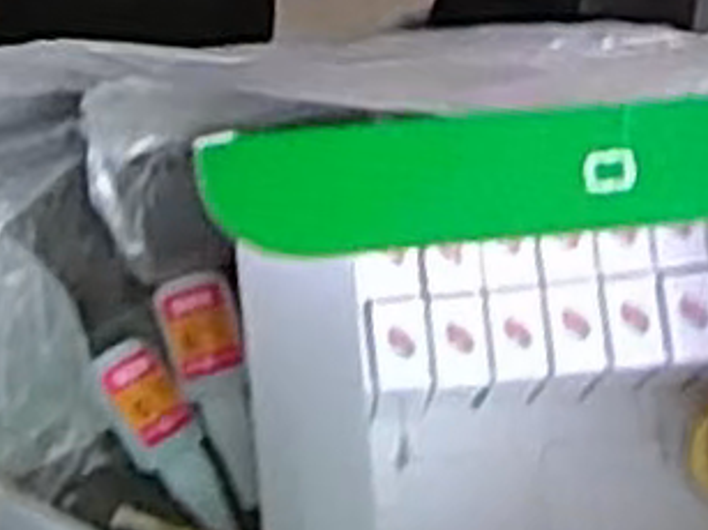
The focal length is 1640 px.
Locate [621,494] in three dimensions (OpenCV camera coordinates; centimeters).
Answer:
(11.6, 9.9, 70.6)

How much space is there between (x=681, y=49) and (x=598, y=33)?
137 mm

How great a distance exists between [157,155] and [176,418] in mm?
112

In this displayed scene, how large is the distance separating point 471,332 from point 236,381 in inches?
4.82

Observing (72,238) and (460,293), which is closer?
(460,293)

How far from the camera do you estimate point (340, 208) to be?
0.46 m

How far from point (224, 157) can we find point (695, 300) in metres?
0.24

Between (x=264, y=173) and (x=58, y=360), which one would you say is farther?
(x=58, y=360)

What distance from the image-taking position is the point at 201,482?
700 mm

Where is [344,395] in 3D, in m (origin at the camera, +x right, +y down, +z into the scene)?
(-0.003, 0.048, 0.598)

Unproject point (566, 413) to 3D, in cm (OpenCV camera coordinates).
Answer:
(9.3, 6.5, 71.9)

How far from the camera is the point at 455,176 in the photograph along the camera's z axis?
1.507 ft

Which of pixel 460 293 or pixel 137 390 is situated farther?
pixel 137 390

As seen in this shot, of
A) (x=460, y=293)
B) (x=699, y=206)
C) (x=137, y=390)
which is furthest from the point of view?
(x=137, y=390)

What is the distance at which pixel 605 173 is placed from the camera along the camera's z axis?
0.46m

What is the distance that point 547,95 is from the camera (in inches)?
19.83

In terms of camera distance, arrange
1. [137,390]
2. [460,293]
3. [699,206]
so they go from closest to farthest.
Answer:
[699,206] → [460,293] → [137,390]

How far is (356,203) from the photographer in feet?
1.50

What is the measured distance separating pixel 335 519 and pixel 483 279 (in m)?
0.11

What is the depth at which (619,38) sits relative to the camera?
63.3 centimetres

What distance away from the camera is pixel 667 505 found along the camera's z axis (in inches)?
27.64

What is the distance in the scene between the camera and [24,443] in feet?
2.30

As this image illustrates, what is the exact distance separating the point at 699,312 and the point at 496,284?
0.08 metres
